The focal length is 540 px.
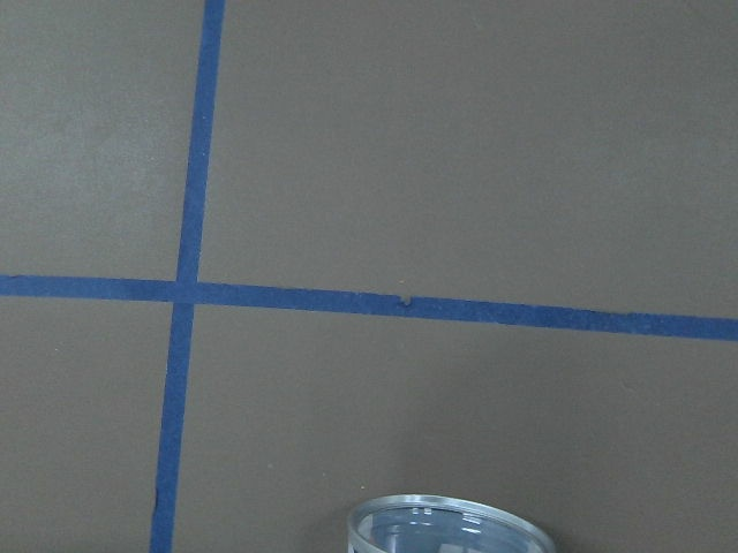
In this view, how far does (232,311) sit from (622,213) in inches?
7.39

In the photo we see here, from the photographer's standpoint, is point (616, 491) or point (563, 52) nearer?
point (616, 491)

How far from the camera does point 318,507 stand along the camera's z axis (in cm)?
24.0

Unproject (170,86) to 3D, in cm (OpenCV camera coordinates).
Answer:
(-9.8, -9.4, 26.3)

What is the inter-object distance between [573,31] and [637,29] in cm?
3.1

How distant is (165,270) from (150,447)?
8.2 centimetres

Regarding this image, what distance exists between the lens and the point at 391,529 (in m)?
0.229

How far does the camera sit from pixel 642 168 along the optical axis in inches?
9.93

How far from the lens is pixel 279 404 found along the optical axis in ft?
0.804

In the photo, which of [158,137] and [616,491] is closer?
[616,491]

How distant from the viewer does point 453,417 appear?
0.243m

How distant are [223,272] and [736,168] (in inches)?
9.71

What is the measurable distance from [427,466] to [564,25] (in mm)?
220

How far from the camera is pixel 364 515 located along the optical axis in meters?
0.228

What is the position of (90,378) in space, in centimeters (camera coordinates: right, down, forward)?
(-13.0, 4.7, 24.9)

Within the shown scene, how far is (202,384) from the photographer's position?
247 mm

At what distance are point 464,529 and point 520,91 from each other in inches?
8.00

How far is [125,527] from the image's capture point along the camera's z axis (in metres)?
0.241

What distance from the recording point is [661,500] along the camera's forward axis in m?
0.237

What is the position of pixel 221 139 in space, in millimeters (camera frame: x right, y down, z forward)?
(-71, -67, 259)
